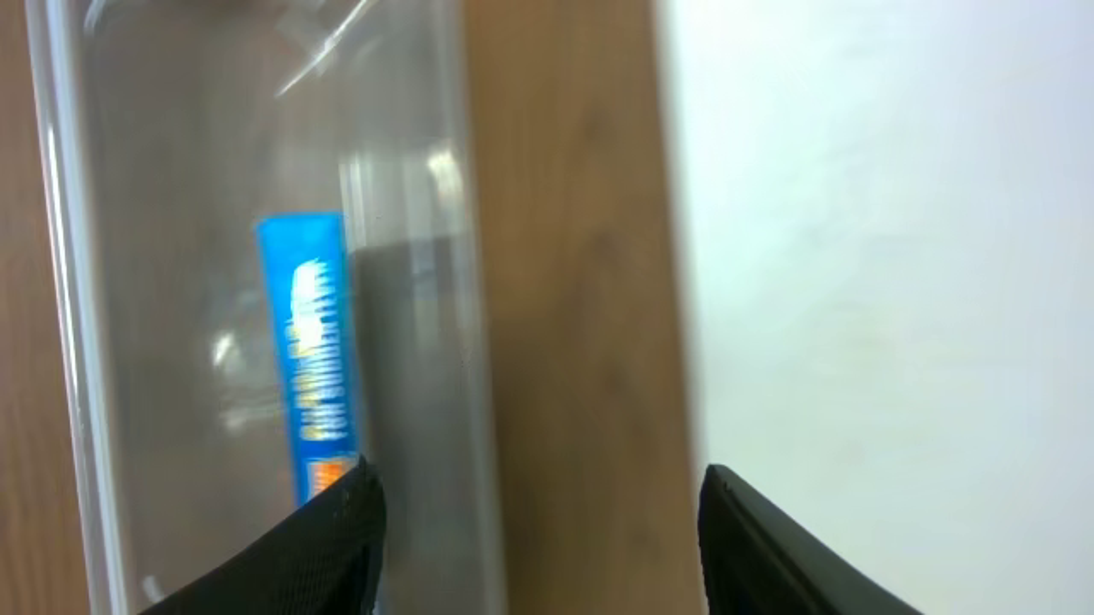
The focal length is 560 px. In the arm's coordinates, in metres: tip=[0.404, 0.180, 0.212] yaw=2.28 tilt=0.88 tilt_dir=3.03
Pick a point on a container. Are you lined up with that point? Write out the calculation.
Container: pixel (236, 111)
Where the gripper would land if lowered vertically: (231, 418)
Error right in the picture ≈ -0.010 m
Error up in the picture ≈ 0.148 m
Picture right, in the arm's axes = (cos(yaw), sin(yaw)) = (cos(2.28), sin(2.28)) = (-0.651, 0.759)
Picture up, in the arm's axes = (-sin(yaw), cos(yaw)) = (-0.759, -0.651)
Move = error right · picture right + error up · picture up = -0.010 · (-0.651, 0.759) + 0.148 · (-0.759, -0.651) = (-0.106, -0.104) m
Goal = tip + move = (0.404, 0.180) + (-0.106, -0.104) = (0.298, 0.076) m
Distance to move = √((-0.106)² + (-0.104)²) = 0.148 m
Lined up (within 0.02 m)? 0.148 ≥ 0.02, so no
